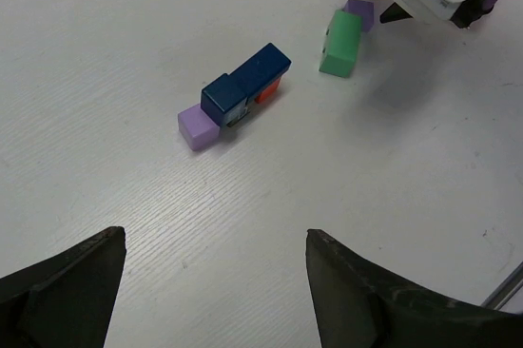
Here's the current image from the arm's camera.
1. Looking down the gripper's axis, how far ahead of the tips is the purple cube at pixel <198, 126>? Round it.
About 18 cm.
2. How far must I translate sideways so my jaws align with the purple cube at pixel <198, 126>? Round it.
2 cm left.
